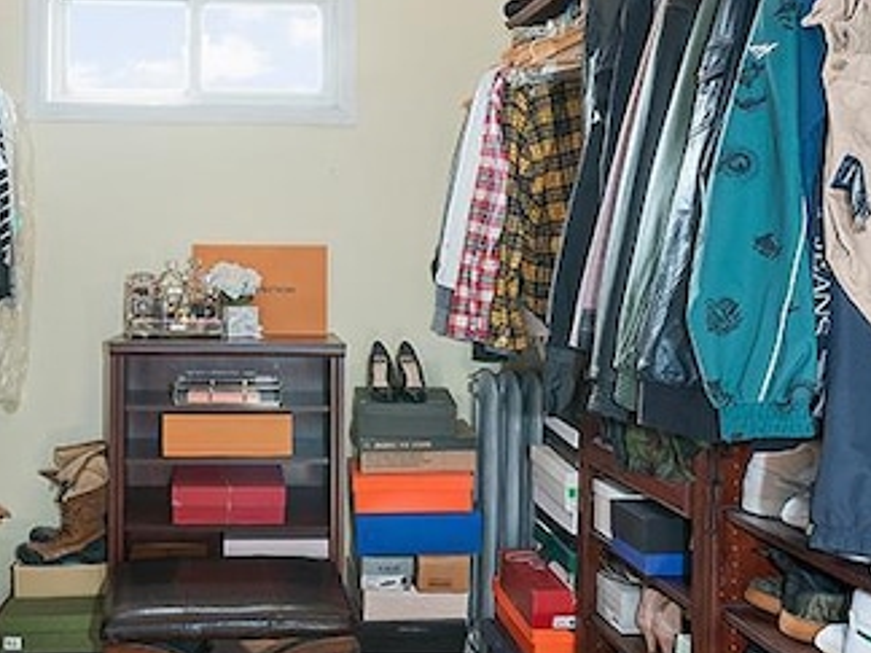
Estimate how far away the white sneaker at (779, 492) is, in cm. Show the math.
Opposite edges: (805, 444), (805, 530)
True size across the line of sight ≈ 13.8 cm
Size in pixels = 530 − 444 = 86 px
Focal length ≈ 1260 px
Depth = focal length × true size ÷ size in pixels = 1260 × 13.8 ÷ 86 = 202.2 cm
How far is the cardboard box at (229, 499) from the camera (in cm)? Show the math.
Opposite edges: (169, 498), (288, 498)
True size across the line of sight ≈ 32.9 cm
Size in pixels = 288 − 169 = 119 px
Depth = focal length × true size ÷ size in pixels = 1260 × 32.9 ÷ 119 = 348.4 cm
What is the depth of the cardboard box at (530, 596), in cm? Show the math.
Opposite edges: (494, 591), (573, 591)
True size across the line of sight ≈ 20.0 cm
Size in pixels = 573 − 494 = 79 px
Depth = focal length × true size ÷ size in pixels = 1260 × 20.0 ÷ 79 = 319.0 cm
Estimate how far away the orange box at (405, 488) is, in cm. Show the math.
Opposite edges: (350, 491), (475, 491)
True size across the line of sight ≈ 34.3 cm
Size in pixels = 475 − 350 = 125 px
Depth = focal length × true size ÷ size in pixels = 1260 × 34.3 ÷ 125 = 345.7 cm
